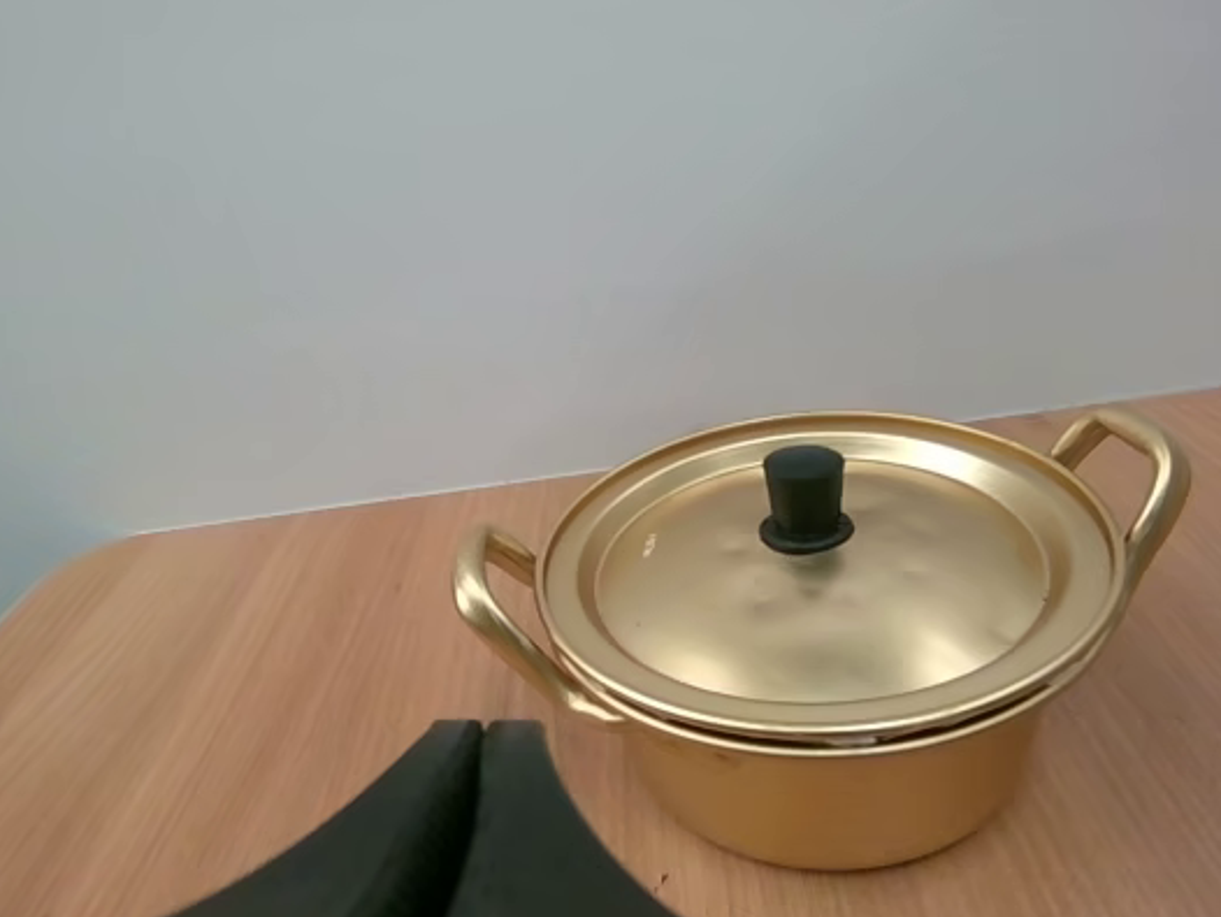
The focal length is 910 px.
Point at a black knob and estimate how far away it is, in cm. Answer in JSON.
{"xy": [802, 495], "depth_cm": 25.7}
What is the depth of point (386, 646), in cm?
39.3
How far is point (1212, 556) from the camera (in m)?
0.35
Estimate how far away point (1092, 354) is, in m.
0.46
